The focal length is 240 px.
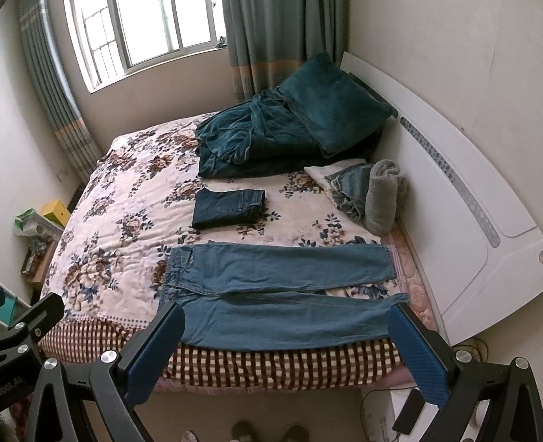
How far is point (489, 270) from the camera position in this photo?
1.566ft

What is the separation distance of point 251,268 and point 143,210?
0.671 meters

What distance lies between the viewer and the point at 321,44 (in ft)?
4.755

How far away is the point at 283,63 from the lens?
1630 mm

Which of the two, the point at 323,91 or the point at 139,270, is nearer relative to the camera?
the point at 139,270

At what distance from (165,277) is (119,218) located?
51.2cm

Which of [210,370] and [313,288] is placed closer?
[210,370]

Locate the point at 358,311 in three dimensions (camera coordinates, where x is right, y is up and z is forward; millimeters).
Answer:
(282, -292, 709)

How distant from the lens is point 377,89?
1.091 meters

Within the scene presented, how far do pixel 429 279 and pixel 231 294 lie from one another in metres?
0.745

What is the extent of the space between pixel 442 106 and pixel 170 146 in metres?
1.552

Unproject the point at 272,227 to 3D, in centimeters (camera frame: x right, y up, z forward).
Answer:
(0.4, -2.6, 98.1)

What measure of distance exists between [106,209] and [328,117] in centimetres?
129.8

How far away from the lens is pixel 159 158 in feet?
4.609

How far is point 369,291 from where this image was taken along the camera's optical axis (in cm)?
76.1

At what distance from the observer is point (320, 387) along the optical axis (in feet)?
1.982

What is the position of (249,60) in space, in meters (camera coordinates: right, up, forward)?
(-0.183, 1.227, 1.548)

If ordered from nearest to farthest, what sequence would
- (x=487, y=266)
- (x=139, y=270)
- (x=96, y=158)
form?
(x=487, y=266), (x=139, y=270), (x=96, y=158)

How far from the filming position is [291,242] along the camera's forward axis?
0.929 m

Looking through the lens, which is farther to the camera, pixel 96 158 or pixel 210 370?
pixel 96 158

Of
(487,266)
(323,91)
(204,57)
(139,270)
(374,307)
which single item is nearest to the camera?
(487,266)

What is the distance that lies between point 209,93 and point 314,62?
1.022 metres

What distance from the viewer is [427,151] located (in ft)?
2.530
